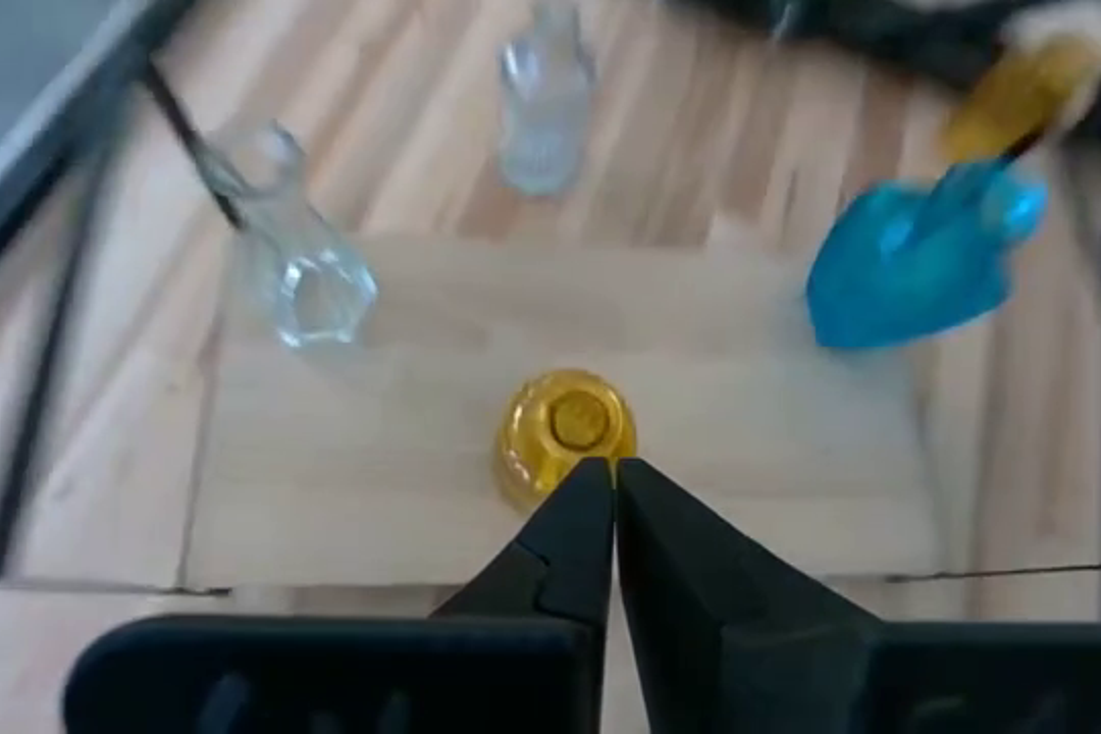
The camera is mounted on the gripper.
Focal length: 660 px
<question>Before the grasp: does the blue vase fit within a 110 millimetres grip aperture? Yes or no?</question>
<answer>yes</answer>
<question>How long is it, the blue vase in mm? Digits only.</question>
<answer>119</answer>
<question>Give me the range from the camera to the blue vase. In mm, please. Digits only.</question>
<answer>329</answer>
